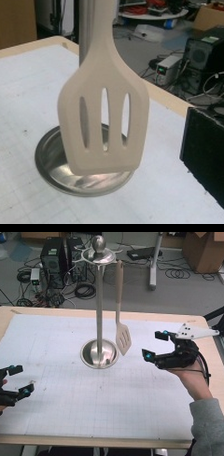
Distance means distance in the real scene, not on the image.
From point [219, 108] to point [32, 134] it is 1.50 metres.
From the look of it, point [32, 134] is 0.38 metres from the camera.
Straight-line distance, point [66, 32] to point [9, 42]: 0.56 metres.
Between point [219, 108] and point [184, 197], the one more in the foreground is point [184, 197].
